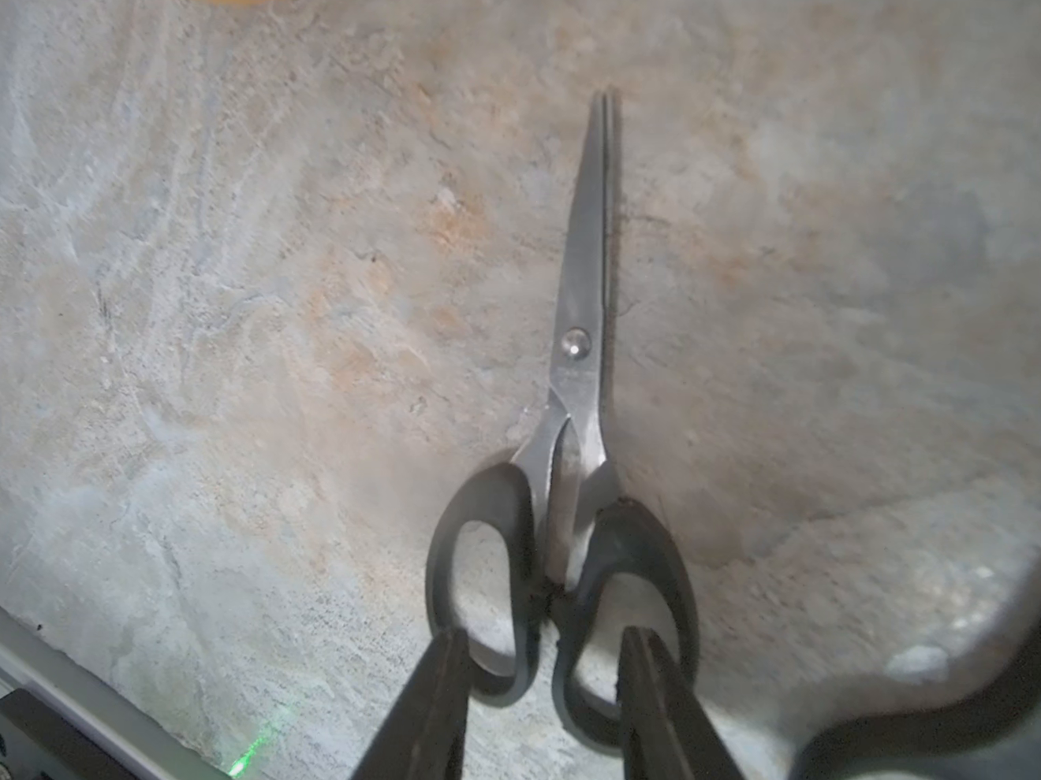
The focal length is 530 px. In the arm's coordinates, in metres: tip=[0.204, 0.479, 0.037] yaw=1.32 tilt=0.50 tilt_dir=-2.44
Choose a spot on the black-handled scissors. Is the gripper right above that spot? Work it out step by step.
Black-handled scissors: at (578, 383)
Where the gripper would land: (577, 599)
Offset right in the picture ≈ 0.000 m
Offset up in the picture ≈ 0.041 m
Picture right, in the arm's axes = (cos(yaw), sin(yaw)) = (cos(1.32), sin(1.32)) = (0.248, 0.969)
Picture up, in the arm's axes = (-sin(yaw), cos(yaw)) = (-0.969, 0.248)
Move = offset right × picture right + offset up × picture up = 0.000 × (0.248, 0.969) + 0.041 × (-0.969, 0.248) = (-0.040, 0.010) m
New position = tip + move = (0.204, 0.479) + (-0.040, 0.010) = (0.164, 0.489) m
Length of the move = √((-0.040)² + 0.010²) = 0.041 m
Lined up (within 0.02 m)? 0.041 ≥ 0.02, so no
